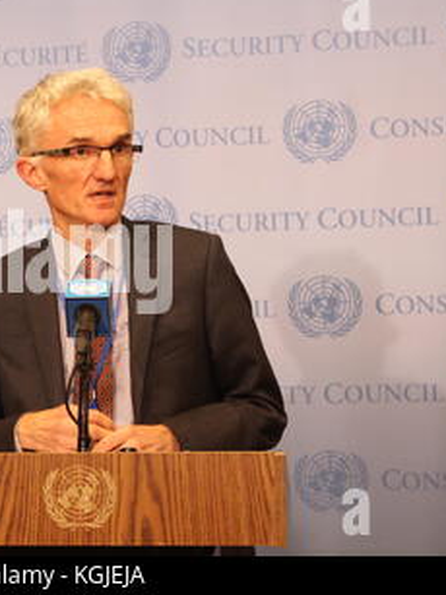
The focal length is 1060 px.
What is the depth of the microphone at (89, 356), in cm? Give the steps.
Edge pixels: (88, 277), (86, 451)
Actual span across the line of sight ≈ 38.0 cm
Span in pixels = √((88 − 86)² + (451 − 277)²) = 174 px
Distance from the camera = focal length × actual span ÷ span in pixels = 1060 × 38.0 ÷ 174 = 231.5 cm
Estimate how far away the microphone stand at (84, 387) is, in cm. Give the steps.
Edge pixels: (86, 305), (81, 451)
Actual span across the line of sight ≈ 31.4 cm
Span in pixels = √((86 − 81)² + (451 − 305)²) = 146 px
Distance from the camera = focal length × actual span ÷ span in pixels = 1060 × 31.4 ÷ 146 = 228.0 cm
